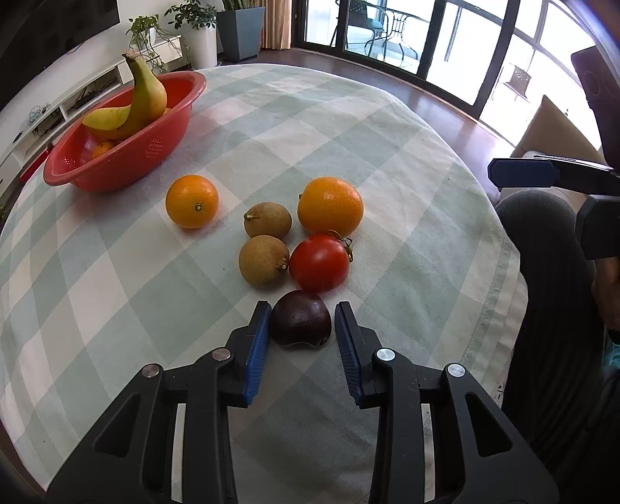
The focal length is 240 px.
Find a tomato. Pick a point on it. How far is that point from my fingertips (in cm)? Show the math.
Where the fingertips would meet: at (302, 312), depth: about 13.1 cm
Tomato: at (319, 263), depth: about 12.1 cm
Forward = object depth - fingertip depth = 12.1 - 13.1 = -1.0 cm
Right of the fingertips: about 0.8 cm
Down from the fingertips: about -2.8 cm
Distance = sqrt(forward^2 + right^2 + down^2) = sqrt((-1.0)^2 + 0.8^2 + (-2.8)^2) = 3.1 cm
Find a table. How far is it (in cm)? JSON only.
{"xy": [407, 163], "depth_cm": 20.7}
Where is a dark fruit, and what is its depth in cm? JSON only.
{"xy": [300, 324], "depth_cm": 10.4}
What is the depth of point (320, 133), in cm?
22.3
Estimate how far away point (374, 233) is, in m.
0.16
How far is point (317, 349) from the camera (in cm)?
12.1
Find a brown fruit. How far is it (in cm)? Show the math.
Location: (268, 220)
Edge pixels: (244, 218), (291, 222)
Apparent span = sqrt((291 - 244)^2 + (222 - 218)^2) = 47 px
True span: about 2.9 cm
Distance = focal length * true span / apparent span = 240 * 2.9 / 47 = 14.8 cm
